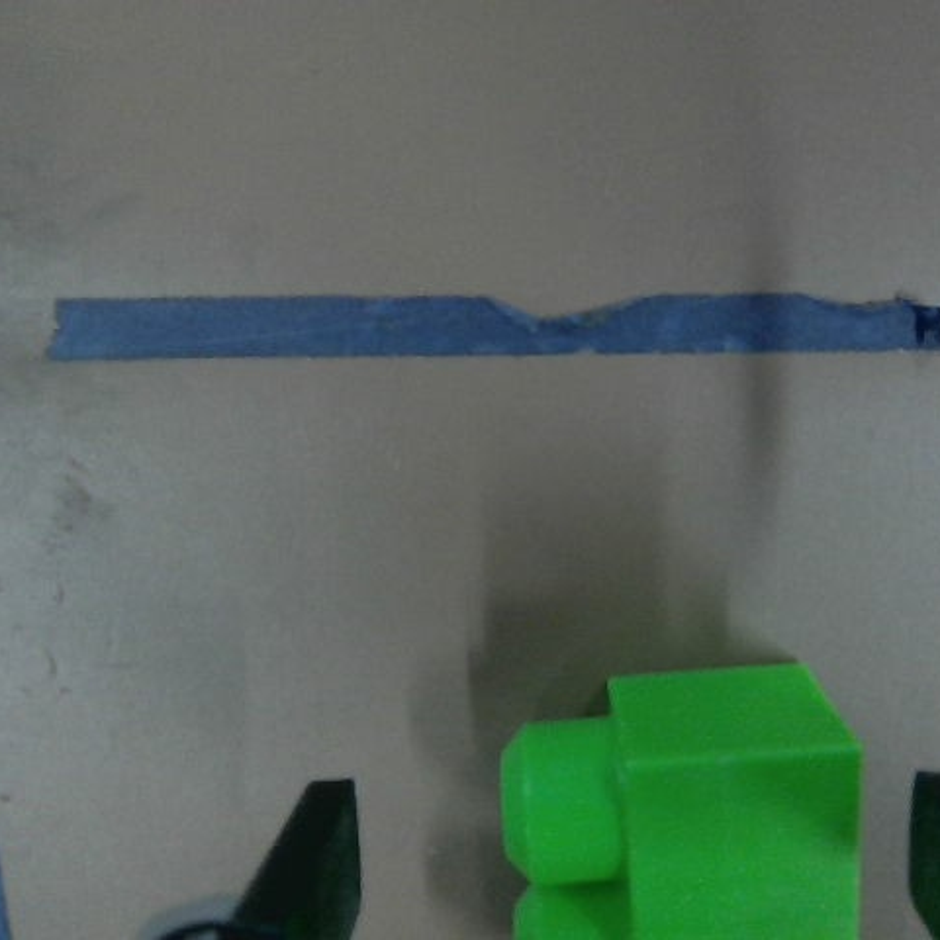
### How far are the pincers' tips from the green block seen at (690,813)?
The green block seen at (690,813) is 2.0 cm away.

